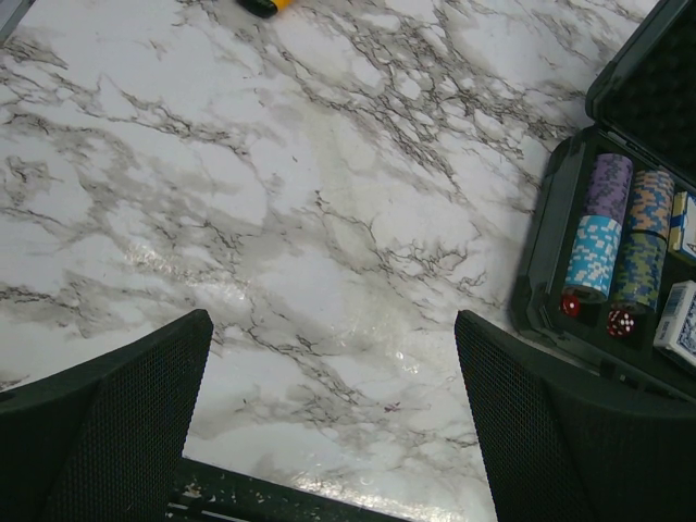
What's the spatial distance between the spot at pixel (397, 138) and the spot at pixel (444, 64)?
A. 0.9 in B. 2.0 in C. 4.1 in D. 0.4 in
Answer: C
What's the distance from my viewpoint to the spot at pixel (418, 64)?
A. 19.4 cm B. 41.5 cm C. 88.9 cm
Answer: B
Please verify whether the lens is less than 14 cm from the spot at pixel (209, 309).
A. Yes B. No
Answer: B
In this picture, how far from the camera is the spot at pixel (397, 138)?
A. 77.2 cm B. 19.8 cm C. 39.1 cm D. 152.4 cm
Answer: C
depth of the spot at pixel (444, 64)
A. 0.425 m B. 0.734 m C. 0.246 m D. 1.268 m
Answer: A
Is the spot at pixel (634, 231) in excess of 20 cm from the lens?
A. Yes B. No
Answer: A
